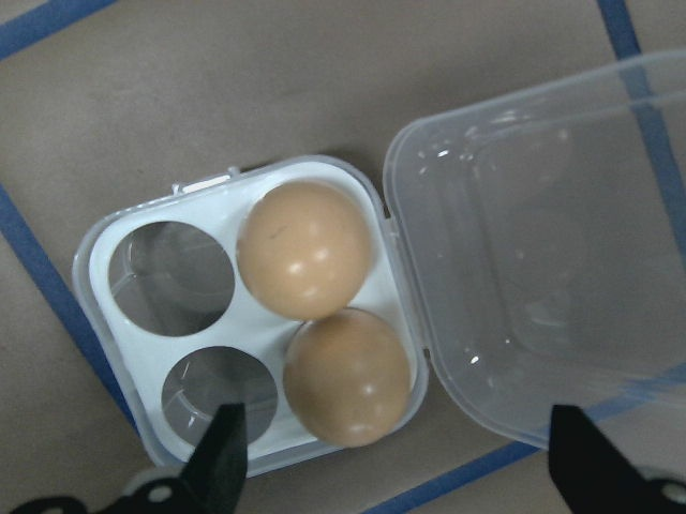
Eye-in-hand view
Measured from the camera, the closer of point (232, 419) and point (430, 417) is point (232, 419).
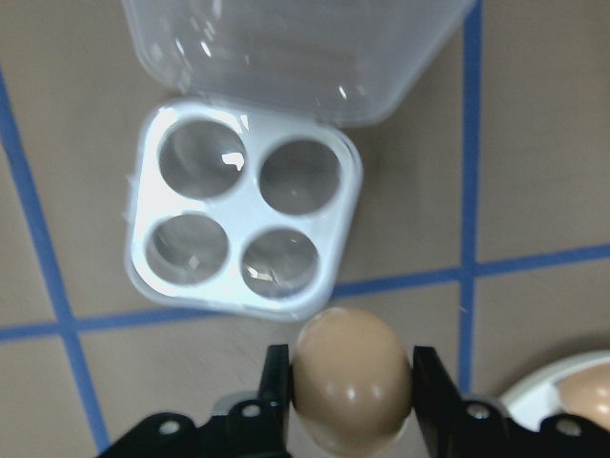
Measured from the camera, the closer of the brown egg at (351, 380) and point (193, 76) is the brown egg at (351, 380).
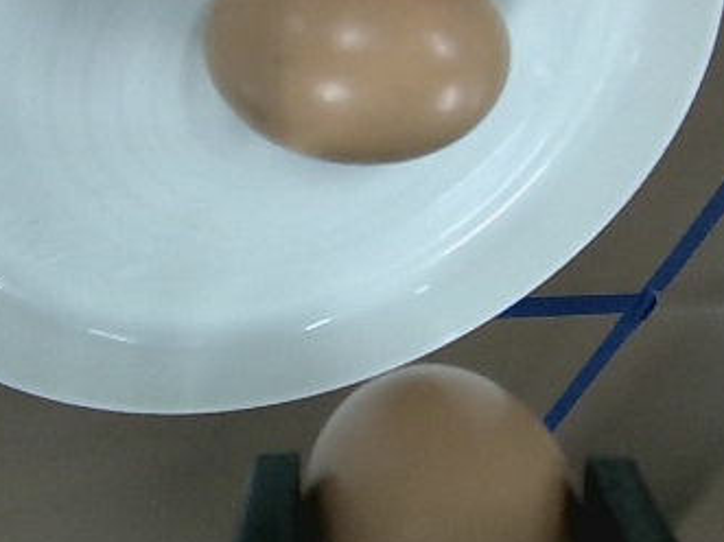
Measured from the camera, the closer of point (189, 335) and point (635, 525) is point (635, 525).
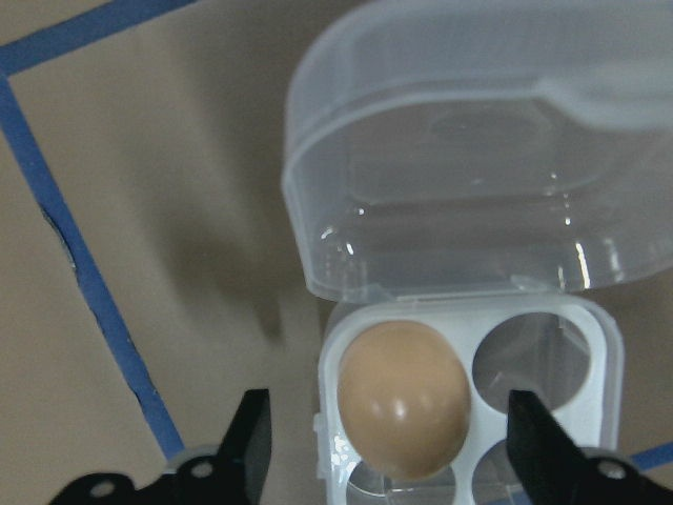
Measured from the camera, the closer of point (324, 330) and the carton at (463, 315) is the carton at (463, 315).
